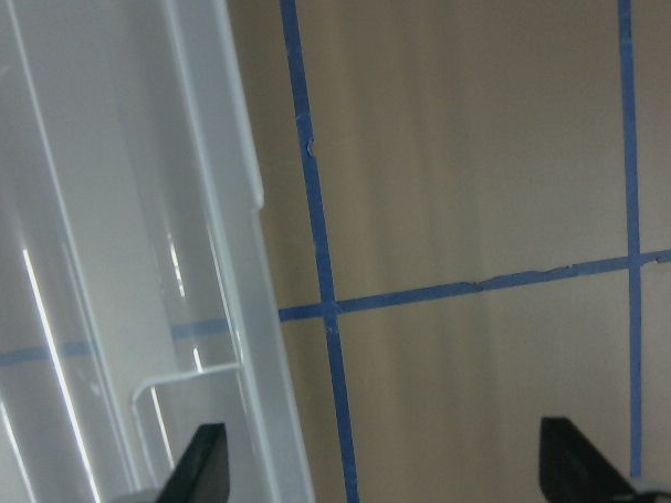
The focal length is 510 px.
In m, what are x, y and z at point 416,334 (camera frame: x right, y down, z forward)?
(0.059, 0.061, 0.379)

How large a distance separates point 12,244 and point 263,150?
0.173 meters

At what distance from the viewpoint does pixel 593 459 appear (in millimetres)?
119

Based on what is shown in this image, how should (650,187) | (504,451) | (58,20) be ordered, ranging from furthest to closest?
(504,451) → (650,187) → (58,20)

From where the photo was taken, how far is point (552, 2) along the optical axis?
13.55 inches

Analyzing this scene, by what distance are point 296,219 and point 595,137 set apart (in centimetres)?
22.2

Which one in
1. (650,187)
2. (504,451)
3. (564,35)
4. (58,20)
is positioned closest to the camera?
(58,20)

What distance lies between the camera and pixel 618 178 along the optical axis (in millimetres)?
374

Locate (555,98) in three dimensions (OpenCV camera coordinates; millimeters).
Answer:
(154, -107, 358)

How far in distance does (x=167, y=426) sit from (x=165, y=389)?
0.028m

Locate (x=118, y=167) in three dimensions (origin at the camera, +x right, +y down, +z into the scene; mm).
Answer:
(-140, -54, 333)

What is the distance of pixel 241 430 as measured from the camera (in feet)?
1.237

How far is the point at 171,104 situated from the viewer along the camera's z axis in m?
0.330

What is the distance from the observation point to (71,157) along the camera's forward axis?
32.9cm

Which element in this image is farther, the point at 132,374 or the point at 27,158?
the point at 132,374

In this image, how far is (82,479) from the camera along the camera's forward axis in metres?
0.370

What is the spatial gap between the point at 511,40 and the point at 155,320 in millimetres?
309

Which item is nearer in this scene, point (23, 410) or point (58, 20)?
point (58, 20)

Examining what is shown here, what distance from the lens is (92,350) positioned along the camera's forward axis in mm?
353

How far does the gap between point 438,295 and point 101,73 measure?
0.269m

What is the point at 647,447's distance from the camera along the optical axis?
0.422 metres

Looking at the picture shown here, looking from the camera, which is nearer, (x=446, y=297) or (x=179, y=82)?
(x=179, y=82)

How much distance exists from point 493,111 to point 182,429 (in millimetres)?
315
